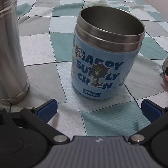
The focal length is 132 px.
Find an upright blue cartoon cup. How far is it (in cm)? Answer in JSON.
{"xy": [105, 59], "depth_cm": 12.8}
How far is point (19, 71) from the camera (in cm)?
13.6
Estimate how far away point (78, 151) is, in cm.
5.0
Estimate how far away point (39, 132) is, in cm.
6.5
